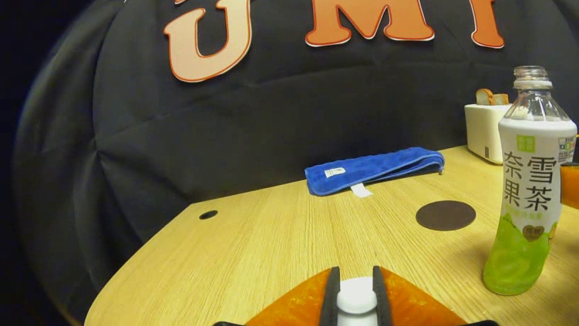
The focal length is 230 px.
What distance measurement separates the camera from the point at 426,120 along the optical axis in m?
0.577

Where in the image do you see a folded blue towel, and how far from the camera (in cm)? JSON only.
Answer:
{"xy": [372, 168], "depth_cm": 55.4}

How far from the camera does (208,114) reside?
2.106ft

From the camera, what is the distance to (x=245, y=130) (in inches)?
25.89

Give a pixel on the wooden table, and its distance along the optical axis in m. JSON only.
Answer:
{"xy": [252, 251], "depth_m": 0.353}

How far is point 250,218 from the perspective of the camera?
51.6cm

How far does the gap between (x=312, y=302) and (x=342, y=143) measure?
58.1 cm

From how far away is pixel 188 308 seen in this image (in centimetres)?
22.1

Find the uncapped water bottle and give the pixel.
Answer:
[528, 183]

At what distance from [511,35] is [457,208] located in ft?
2.478

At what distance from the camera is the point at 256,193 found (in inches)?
27.01

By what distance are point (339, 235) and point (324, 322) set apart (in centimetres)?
27.0

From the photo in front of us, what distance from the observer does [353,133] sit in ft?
2.053

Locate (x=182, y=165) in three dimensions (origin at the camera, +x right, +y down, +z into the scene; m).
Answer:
(-0.354, 0.003, 0.688)

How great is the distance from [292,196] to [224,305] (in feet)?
1.276

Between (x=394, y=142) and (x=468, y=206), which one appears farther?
(x=394, y=142)

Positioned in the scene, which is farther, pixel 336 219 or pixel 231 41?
pixel 231 41

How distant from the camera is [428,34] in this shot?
0.466 metres

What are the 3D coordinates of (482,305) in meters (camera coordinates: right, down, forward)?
(0.159, 0.146, 0.107)

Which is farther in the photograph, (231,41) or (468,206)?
(231,41)

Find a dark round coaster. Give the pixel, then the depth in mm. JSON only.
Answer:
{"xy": [445, 215], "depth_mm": 283}
